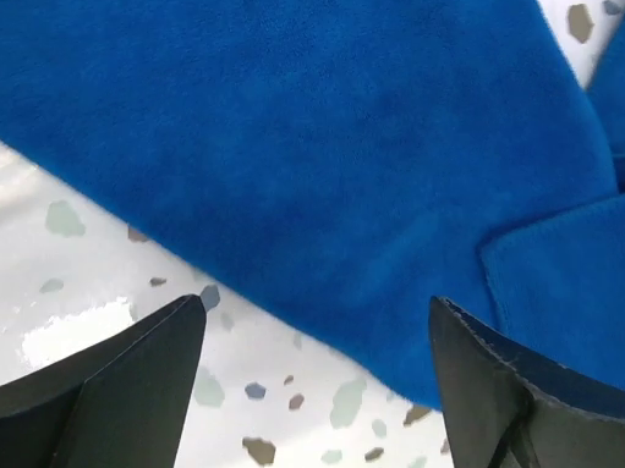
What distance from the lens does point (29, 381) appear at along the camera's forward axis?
8.6 cm

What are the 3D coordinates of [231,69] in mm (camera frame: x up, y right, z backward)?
(65, -32, -190)

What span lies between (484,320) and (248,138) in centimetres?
13.8

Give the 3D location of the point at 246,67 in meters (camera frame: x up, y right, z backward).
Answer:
(0.066, -0.026, -0.191)

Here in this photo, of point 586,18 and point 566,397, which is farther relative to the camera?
point 586,18

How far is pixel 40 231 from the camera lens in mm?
188

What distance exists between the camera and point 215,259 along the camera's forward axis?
0.664 feet

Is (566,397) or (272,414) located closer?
(566,397)

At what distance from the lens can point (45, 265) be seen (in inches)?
7.49

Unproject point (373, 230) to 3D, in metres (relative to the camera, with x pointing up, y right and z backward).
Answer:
(0.002, 0.027, -0.212)

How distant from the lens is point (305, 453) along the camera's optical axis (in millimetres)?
233

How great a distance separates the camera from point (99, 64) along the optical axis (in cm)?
17.9

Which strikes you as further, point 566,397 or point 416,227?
point 416,227

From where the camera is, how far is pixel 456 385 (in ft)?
0.37

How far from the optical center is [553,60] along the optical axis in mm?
206

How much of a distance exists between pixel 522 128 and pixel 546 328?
0.09m

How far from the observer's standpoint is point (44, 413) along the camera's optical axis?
0.07 m

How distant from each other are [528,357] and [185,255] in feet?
0.47

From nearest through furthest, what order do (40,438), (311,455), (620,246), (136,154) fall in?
(40,438)
(136,154)
(620,246)
(311,455)

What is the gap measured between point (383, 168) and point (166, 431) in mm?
135

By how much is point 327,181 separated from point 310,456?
135 millimetres

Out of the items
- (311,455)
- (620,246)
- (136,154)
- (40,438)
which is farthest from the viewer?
(311,455)

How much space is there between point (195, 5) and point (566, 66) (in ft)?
0.53
